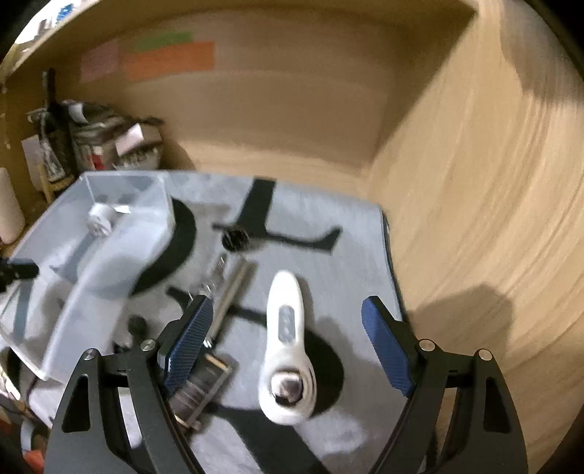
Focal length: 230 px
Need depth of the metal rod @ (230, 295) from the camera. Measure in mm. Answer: about 208 millimeters
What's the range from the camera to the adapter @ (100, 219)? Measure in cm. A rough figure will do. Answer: about 22 centimeters
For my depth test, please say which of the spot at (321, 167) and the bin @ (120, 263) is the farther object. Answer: the spot at (321, 167)
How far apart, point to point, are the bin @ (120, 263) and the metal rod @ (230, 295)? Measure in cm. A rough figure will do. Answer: about 15 centimeters
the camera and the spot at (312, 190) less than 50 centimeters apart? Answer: yes
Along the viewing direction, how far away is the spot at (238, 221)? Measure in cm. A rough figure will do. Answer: about 30 centimeters
